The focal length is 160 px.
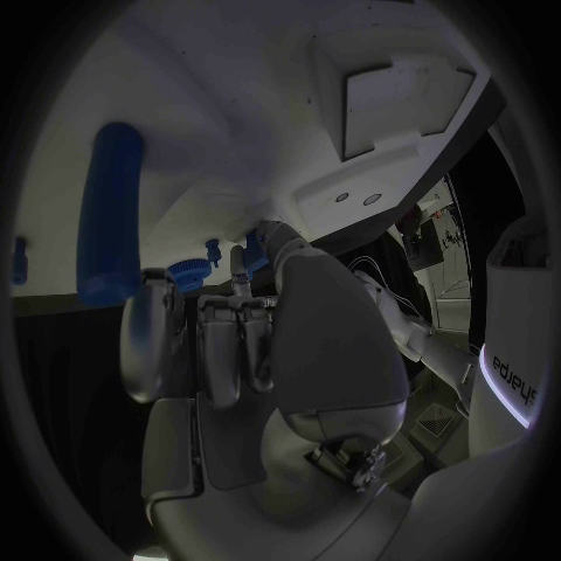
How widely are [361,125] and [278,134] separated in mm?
40

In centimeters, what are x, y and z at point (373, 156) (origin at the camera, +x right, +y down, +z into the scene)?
(7.3, -7.4, 9.0)

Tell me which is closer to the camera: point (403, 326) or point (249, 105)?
point (249, 105)

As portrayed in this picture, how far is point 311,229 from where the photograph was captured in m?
0.20

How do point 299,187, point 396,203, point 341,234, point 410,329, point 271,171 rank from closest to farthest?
point 271,171
point 299,187
point 396,203
point 341,234
point 410,329

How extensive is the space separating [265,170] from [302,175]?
0.03 m

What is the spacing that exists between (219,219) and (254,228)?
0.110ft

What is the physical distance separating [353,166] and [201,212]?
115 mm

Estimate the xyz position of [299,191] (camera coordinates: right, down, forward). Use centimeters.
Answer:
(1.9, -5.7, 11.7)

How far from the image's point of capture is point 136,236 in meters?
0.03

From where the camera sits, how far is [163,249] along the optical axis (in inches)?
4.67

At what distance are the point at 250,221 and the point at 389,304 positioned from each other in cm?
45.4

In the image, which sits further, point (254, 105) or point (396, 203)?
point (396, 203)

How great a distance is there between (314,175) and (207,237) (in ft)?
0.34

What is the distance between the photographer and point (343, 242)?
1.322 feet

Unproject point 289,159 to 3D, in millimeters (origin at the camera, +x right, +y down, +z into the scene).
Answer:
(8, -58, 84)

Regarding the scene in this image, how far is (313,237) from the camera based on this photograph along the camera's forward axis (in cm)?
25.4

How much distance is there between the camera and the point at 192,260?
0.16m

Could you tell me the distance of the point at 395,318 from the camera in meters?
0.39

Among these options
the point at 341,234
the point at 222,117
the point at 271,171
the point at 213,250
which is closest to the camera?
the point at 222,117

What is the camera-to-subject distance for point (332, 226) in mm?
213

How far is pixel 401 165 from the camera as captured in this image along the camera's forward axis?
94mm

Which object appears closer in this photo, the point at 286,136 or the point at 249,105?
the point at 249,105
